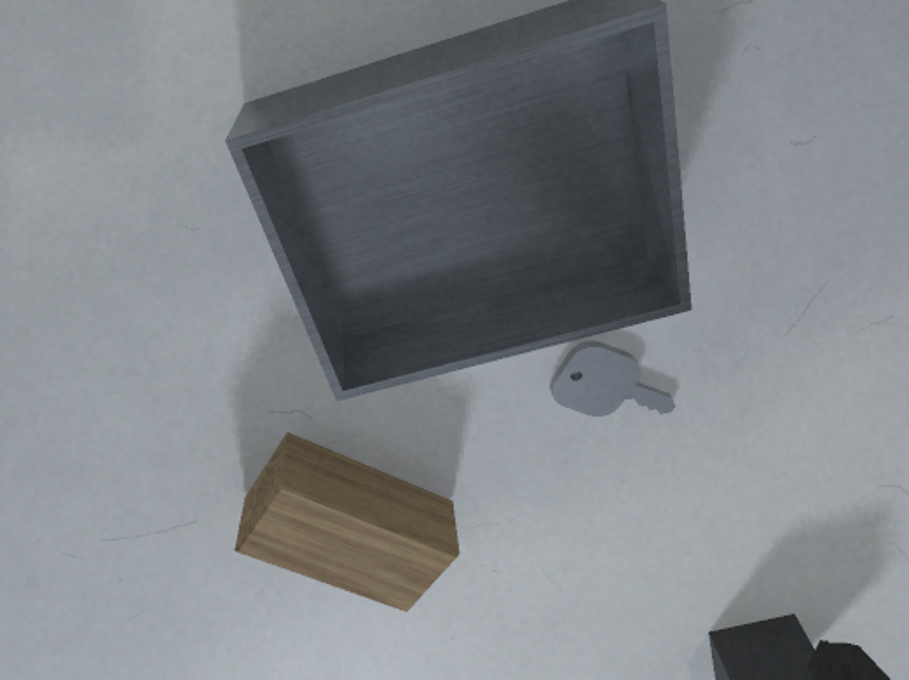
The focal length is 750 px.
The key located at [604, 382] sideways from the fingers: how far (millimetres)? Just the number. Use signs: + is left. -68
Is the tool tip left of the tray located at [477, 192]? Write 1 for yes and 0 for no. 1
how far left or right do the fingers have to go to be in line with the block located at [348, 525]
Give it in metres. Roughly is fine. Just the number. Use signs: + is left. 0.02
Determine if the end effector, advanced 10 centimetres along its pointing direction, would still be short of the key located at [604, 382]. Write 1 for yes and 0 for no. 1
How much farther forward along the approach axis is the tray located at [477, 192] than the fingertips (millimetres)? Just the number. 146
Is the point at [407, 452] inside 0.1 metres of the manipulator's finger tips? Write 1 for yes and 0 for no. 0
